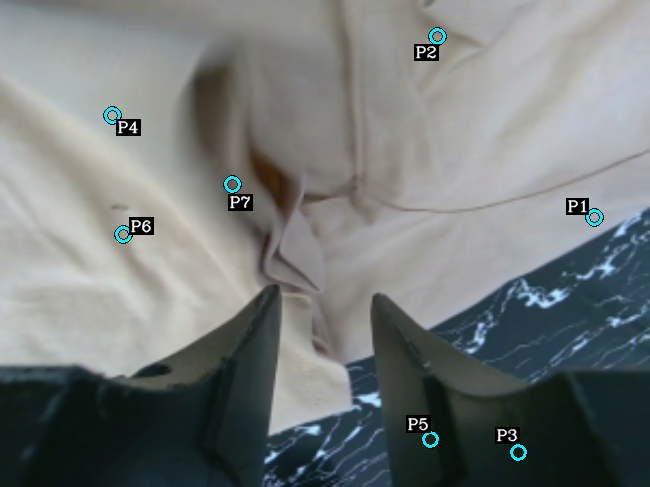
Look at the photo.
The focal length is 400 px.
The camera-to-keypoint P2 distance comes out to 174 millimeters.
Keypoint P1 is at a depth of 257 millimeters.
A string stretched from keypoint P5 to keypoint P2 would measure 169 millimeters.
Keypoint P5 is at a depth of 66 millimeters.
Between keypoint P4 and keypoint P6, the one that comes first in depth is keypoint P4.
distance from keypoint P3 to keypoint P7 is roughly 139 millimeters
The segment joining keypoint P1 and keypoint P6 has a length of 275 millimeters.
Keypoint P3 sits 43 millimeters from the camera.
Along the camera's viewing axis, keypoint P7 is 159 millimeters out.
